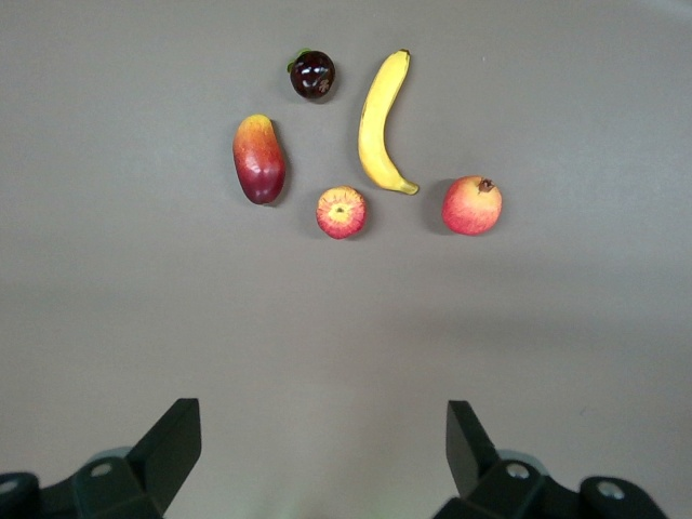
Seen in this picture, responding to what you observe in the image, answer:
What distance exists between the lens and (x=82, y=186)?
636 millimetres

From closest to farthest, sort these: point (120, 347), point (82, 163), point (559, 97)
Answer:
point (559, 97) < point (82, 163) < point (120, 347)

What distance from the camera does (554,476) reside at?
65.7 centimetres

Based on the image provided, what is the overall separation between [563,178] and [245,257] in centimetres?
47.8

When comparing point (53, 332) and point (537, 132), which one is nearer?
point (537, 132)

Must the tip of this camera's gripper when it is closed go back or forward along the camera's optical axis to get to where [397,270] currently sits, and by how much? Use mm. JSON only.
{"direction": "forward", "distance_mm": 462}

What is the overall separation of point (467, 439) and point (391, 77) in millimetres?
524

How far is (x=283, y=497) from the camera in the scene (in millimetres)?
693

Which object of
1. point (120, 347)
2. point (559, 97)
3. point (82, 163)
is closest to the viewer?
point (559, 97)

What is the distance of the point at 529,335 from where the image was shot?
2.059 ft

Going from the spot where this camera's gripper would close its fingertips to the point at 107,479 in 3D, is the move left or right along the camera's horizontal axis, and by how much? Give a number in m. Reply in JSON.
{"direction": "left", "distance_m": 0.048}

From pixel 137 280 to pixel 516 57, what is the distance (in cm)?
64.6

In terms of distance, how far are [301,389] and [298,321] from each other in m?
0.112

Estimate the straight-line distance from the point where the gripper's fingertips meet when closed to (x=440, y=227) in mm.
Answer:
485

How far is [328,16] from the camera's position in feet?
1.904

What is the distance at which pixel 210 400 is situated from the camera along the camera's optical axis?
676 mm

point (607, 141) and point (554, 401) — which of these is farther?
point (554, 401)

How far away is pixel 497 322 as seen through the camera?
2.059ft

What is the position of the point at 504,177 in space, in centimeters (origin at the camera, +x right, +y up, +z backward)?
(22.2, 12.3, -59.8)

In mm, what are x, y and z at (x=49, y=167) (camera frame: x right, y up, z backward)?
(-459, 148, -634)

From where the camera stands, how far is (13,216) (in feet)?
2.128

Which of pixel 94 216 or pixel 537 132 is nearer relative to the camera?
pixel 537 132

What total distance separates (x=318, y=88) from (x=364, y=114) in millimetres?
70

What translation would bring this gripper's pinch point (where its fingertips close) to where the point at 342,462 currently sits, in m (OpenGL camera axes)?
(-0.001, -0.259, -0.513)

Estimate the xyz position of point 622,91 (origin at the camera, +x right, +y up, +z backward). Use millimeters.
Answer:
(375, 238, -571)

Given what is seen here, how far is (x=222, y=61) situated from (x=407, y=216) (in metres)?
0.347

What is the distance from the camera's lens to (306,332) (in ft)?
2.129
